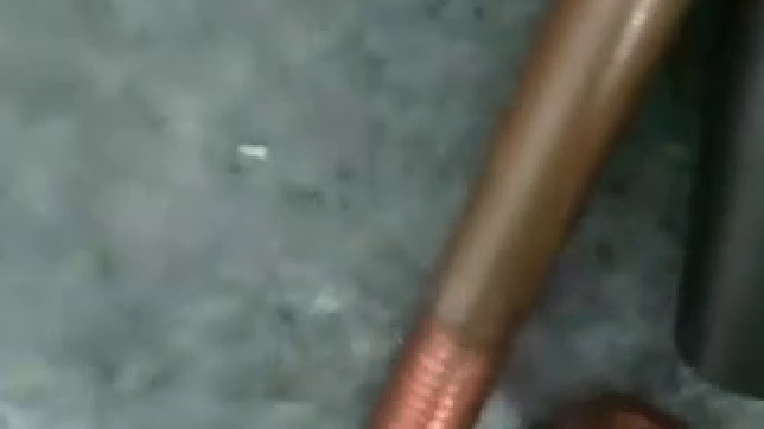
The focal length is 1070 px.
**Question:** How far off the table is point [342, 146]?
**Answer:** 0.0 cm

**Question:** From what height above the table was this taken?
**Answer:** 9.2 cm

